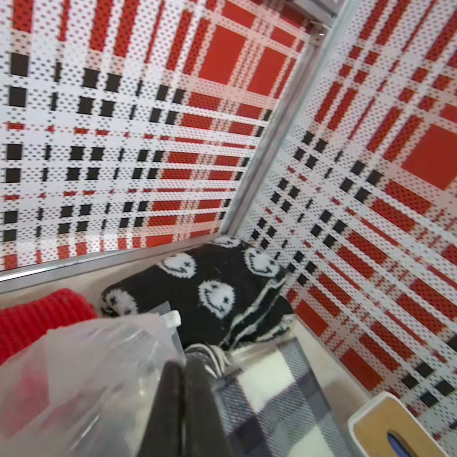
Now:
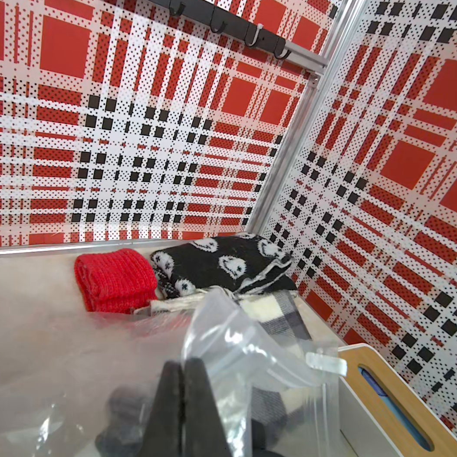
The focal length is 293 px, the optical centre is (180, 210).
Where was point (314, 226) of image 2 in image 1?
[309, 225]
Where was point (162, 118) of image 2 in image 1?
[110, 87]
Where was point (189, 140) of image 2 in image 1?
[152, 119]
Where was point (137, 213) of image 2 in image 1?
[82, 221]
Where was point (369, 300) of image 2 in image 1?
[376, 319]
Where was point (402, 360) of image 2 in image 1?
[414, 391]
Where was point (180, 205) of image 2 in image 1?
[142, 205]
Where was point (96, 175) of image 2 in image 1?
[11, 178]
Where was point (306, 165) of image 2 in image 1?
[301, 149]
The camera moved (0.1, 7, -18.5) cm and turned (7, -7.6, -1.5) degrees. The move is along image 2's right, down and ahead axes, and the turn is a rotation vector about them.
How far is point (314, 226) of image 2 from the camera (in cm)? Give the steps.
In image 1: (309, 225)
Lens distortion: small
Corrected for the turn = (309, 225) rotated by (-7, 7.6, 1.5) degrees = (360, 268)
Parallax in x = 360 - 314 = 46 px
Pixels from centre = 360 - 180 = 180 px
Depth = (focal length × move right - pixels from centre × move ahead) / parallax = (293 × 0.1 - 180 × (-18.5)) / 46 = (29.3 - (-3330)) / 46 = 3359.3 / 46 = 73.0 cm
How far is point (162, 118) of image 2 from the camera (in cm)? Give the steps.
In image 1: (110, 87)
Lens distortion: small, but non-square pixels can throw off triangulation
Depth ≈ 59.8 cm
